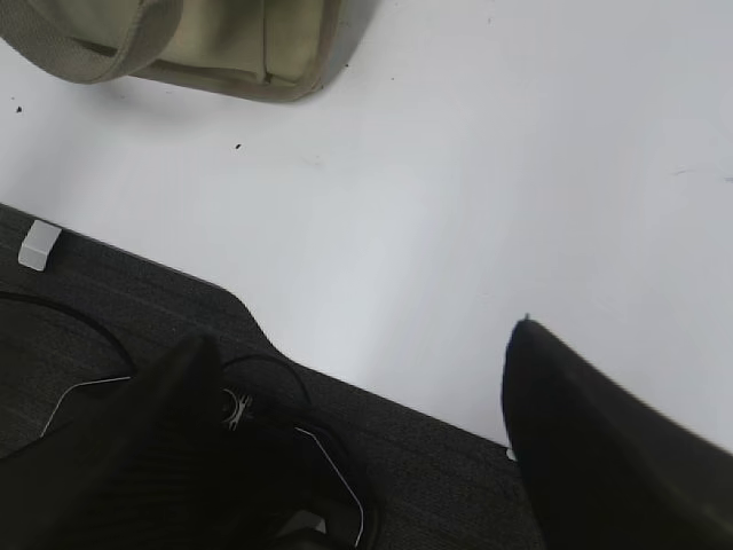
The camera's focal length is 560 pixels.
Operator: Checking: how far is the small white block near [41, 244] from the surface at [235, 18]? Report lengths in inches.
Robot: 38.0 in.
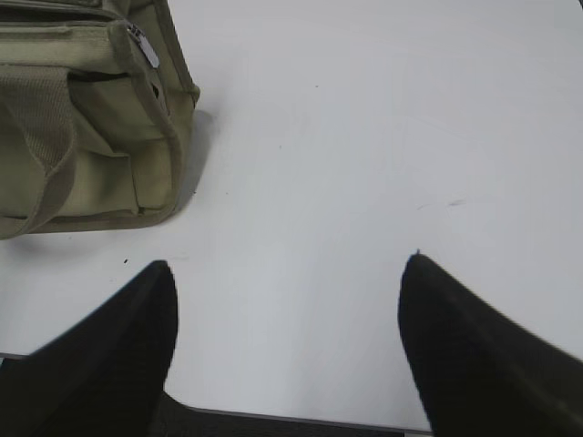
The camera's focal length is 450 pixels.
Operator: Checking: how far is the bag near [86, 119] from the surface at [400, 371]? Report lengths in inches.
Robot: 11.5 in.
